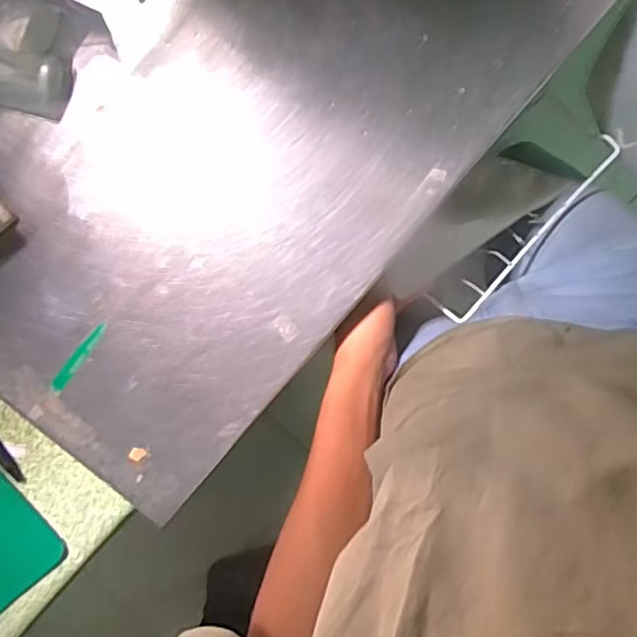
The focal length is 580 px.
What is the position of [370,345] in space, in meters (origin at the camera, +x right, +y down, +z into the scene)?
(0.045, 0.018, 0.508)

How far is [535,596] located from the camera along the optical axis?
0.266 metres

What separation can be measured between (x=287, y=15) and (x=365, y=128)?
0.109m

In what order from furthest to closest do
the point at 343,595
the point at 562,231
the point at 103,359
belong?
the point at 562,231, the point at 103,359, the point at 343,595

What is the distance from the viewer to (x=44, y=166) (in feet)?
1.502

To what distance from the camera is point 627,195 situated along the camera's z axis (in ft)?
1.944

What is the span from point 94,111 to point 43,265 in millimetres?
133

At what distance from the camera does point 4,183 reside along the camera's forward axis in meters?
0.463

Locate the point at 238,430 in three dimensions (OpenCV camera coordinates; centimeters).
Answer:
(-6.6, 8.7, 50.6)

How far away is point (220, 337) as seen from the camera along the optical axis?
1.605 ft

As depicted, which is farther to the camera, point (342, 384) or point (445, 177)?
point (342, 384)

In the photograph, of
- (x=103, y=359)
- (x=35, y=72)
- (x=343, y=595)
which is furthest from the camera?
(x=103, y=359)

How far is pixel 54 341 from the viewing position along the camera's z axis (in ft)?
1.628

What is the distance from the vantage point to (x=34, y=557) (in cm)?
57.5

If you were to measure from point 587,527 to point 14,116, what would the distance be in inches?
18.72

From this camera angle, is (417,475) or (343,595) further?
(417,475)

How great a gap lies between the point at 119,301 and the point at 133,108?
15.8 centimetres

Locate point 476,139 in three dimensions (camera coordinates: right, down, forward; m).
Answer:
(0.126, -0.146, 0.445)

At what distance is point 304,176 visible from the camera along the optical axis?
456 millimetres

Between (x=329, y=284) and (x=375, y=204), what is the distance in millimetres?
75

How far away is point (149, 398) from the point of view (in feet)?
1.658

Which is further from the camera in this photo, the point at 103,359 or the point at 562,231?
the point at 562,231

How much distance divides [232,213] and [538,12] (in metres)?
0.289
